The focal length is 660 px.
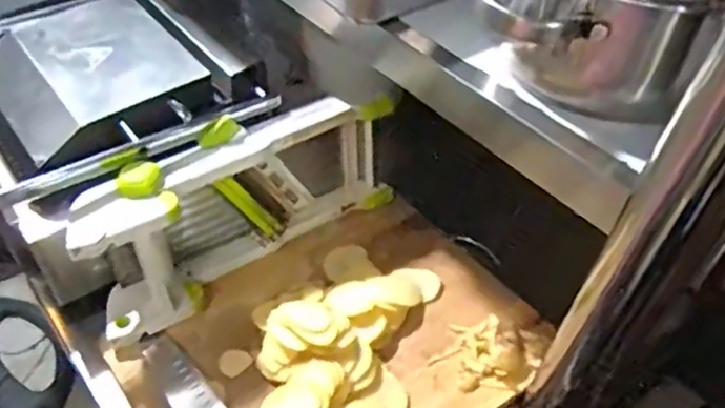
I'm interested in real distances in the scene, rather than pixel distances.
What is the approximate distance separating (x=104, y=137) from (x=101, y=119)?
0.068ft

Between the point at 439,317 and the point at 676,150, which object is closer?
the point at 676,150

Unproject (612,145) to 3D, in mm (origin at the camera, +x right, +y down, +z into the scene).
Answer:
(167, -38, 476)

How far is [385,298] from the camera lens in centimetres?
69.2

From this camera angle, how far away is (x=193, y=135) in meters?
0.66

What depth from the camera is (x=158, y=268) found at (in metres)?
0.65

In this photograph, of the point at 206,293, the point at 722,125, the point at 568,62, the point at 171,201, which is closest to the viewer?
the point at 722,125

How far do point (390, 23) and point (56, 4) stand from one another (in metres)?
0.42

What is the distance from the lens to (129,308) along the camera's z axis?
0.66 metres

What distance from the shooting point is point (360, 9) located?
1.876 feet

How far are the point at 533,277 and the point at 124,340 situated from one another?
43.0cm

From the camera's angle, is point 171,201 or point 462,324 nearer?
point 171,201

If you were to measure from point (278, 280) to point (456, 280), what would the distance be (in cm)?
19.5

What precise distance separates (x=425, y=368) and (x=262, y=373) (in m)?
0.16

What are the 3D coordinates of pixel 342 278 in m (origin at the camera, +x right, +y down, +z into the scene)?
(-0.024, 0.081, 0.711)

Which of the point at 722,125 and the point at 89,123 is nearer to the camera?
the point at 722,125

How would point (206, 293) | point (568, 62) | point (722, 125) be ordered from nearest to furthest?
point (722, 125), point (568, 62), point (206, 293)

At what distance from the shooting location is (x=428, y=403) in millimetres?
624

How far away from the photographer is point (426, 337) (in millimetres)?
677

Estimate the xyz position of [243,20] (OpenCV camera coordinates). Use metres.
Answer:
(-0.171, -0.258, 0.937)

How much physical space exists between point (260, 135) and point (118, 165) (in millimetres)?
145

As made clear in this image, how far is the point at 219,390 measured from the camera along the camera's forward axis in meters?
0.62

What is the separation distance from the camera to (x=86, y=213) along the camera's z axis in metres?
0.59
